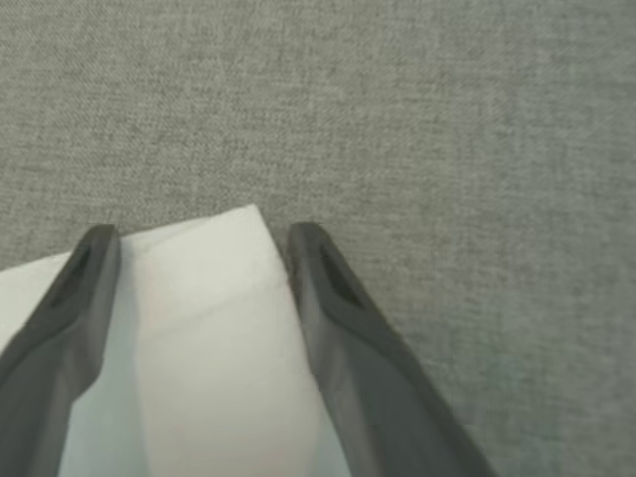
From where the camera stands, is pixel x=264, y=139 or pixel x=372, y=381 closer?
Pixel x=372, y=381.
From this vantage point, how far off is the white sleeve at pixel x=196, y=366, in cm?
9.4 cm.
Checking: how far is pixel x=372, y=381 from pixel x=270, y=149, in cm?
4.9 cm.
